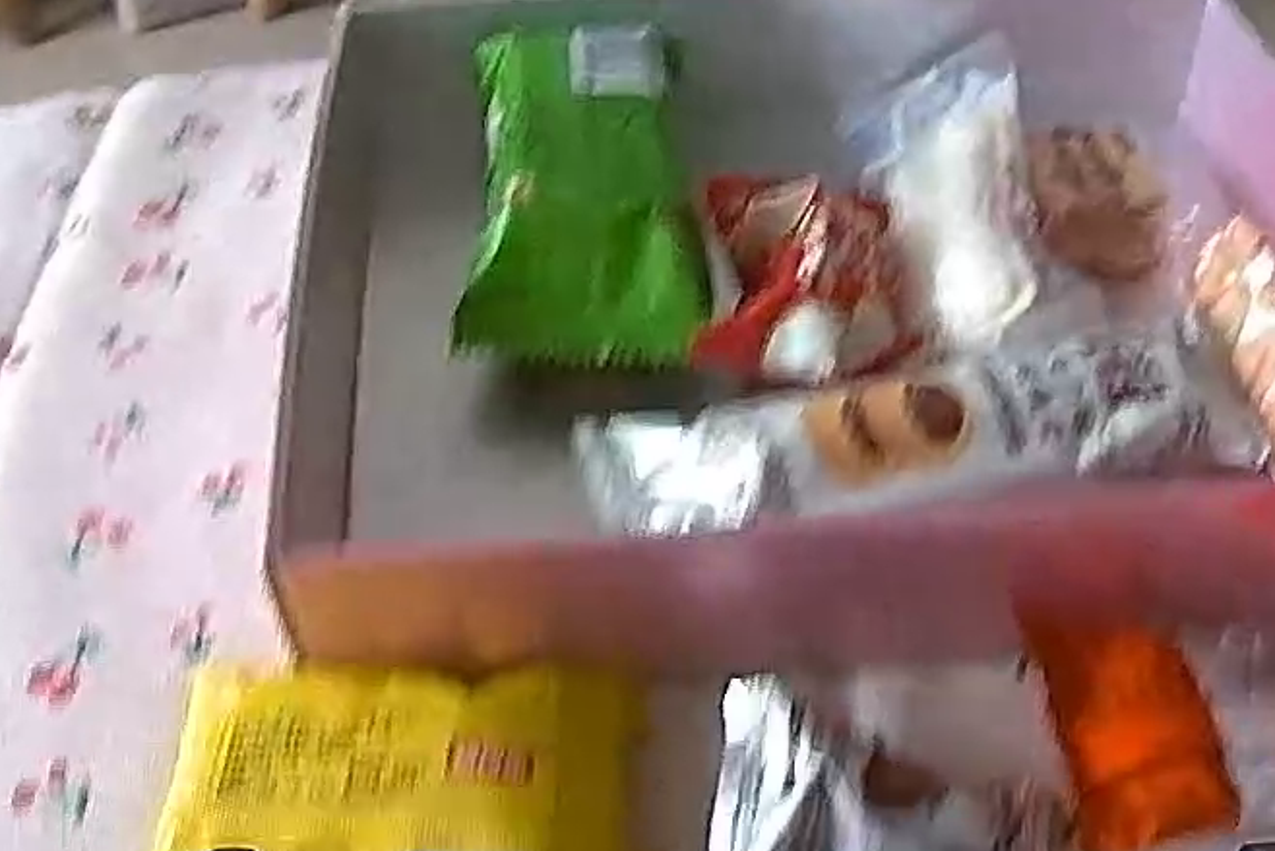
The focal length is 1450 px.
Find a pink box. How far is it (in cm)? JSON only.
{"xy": [859, 584], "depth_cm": 25.8}
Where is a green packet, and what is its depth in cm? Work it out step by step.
Location: (578, 216)
Opposite edges: (484, 197), (694, 203)
Apparent span = sqrt((694 - 484)^2 + (203 - 197)^2) = 210 px
Physical span ≈ 4.6 cm
Distance from the camera = focal length * physical span / apparent span = 1450 * 4.6 / 210 = 31.8 cm
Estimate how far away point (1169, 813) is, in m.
0.247
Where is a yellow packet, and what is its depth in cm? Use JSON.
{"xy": [394, 787], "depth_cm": 23.3}
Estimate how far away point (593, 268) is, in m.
0.307
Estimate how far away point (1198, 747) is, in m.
0.254
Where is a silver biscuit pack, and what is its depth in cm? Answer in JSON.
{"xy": [878, 429], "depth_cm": 28.2}
